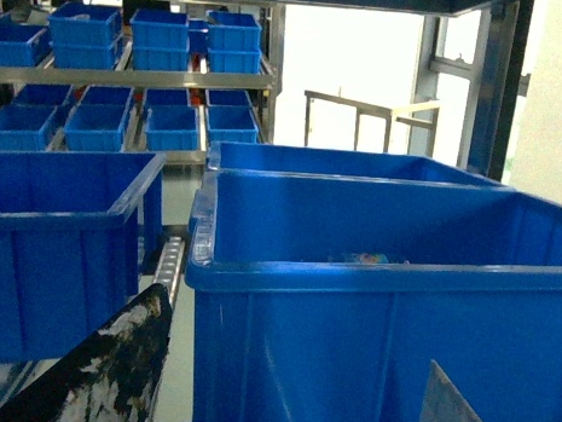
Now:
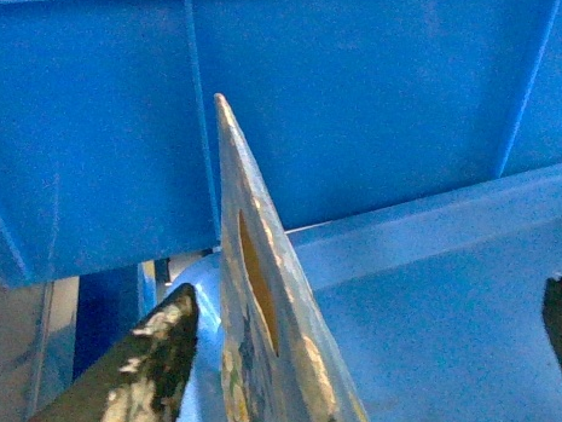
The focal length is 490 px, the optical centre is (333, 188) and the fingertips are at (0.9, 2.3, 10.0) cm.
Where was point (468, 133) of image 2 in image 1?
[559, 398]
